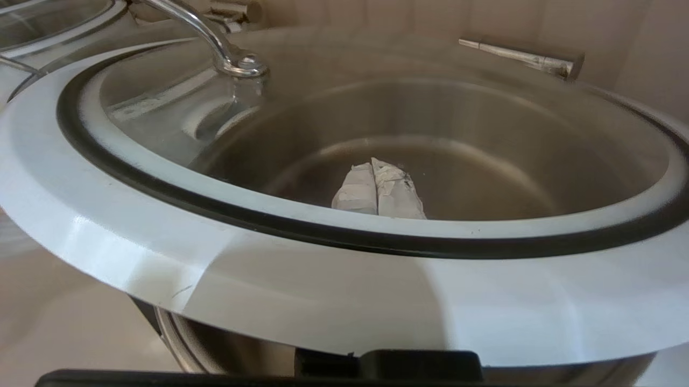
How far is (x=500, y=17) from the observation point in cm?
36.8

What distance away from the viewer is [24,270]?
0.38 meters

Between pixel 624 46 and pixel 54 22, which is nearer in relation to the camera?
pixel 624 46

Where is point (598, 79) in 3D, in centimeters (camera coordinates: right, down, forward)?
(25.1, -11.6, 34.2)

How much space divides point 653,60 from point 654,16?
38 millimetres

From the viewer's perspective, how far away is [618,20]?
0.31m

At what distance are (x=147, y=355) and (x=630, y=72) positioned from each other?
0.50 metres

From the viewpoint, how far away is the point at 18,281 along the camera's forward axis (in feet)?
1.20

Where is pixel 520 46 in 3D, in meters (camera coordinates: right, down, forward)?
(0.188, -0.160, 0.371)

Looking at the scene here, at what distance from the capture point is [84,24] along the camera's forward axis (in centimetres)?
64.2

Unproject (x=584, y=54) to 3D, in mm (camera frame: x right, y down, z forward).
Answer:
(234, -139, 338)

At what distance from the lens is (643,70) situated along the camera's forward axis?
31.5cm

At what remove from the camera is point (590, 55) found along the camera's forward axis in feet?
1.10

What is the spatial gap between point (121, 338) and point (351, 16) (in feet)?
1.54

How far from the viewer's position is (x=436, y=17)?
16.24 inches

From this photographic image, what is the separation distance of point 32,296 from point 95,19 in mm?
570

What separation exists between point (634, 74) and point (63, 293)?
0.59m

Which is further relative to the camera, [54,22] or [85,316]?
[54,22]

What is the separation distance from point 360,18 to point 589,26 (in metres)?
0.28

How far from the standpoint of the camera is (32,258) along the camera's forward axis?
0.39m
